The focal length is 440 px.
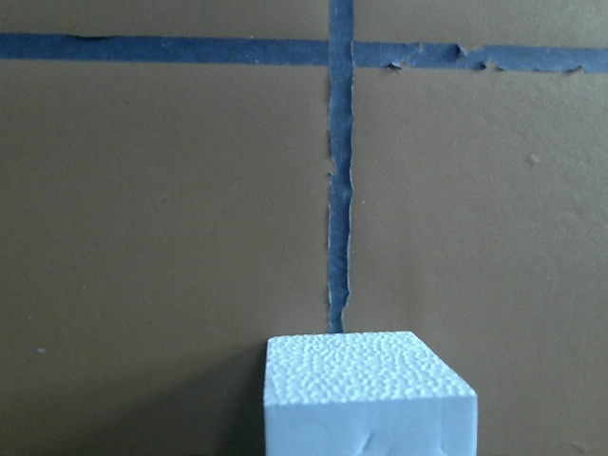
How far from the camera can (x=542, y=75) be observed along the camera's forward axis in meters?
0.178

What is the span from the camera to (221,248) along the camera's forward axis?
175 millimetres

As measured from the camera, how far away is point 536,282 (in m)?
0.184

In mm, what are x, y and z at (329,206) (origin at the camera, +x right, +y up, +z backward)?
(10, 8, -176)

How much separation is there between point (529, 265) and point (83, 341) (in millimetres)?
184

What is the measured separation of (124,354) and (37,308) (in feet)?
0.126

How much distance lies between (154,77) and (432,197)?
119mm

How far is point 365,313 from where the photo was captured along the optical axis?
0.180 meters

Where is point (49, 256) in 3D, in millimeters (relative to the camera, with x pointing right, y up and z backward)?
(-99, -11, -171)

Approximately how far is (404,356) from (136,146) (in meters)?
0.127

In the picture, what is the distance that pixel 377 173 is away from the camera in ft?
0.580

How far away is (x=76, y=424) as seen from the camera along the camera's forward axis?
176 millimetres

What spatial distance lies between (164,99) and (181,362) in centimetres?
10.4

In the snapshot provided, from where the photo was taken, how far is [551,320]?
185 millimetres

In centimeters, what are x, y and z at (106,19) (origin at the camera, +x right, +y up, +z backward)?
(-7.5, 7.9, -16.6)

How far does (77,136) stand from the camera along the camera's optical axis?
0.169m

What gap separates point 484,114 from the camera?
0.583 ft
